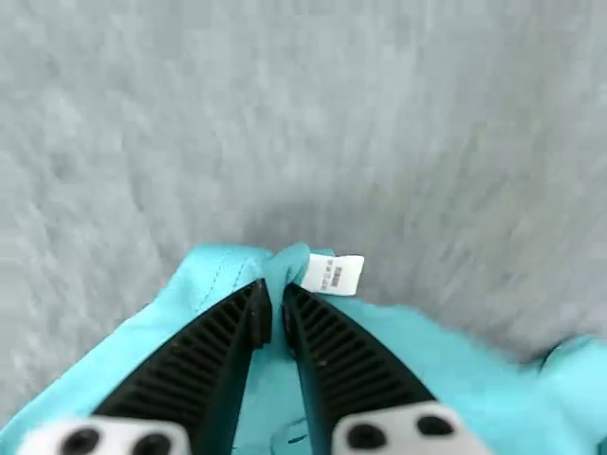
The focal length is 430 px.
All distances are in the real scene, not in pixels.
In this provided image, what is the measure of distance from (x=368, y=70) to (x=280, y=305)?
95 millimetres

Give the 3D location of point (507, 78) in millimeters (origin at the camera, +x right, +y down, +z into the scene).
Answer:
(87, -58, 175)

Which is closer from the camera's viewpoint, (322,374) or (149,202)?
(322,374)

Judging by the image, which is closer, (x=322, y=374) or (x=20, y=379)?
(x=322, y=374)

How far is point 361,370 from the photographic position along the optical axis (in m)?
0.094

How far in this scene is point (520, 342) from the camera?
21.7cm

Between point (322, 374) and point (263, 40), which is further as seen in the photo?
point (263, 40)

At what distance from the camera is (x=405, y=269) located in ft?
0.630

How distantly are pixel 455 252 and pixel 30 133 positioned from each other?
17.6cm

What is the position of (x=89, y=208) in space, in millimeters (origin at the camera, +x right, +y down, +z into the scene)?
(-76, -5, 162)

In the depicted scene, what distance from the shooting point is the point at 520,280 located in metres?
0.205

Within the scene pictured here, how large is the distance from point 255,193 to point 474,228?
3.89 inches

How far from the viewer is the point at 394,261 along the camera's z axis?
190 millimetres

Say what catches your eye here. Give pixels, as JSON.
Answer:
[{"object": "white label", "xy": [335, 275]}]

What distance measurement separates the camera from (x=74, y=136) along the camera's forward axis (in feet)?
0.505

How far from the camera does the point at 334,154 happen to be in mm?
171

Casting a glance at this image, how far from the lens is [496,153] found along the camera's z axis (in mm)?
183

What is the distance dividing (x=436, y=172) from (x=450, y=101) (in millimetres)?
29
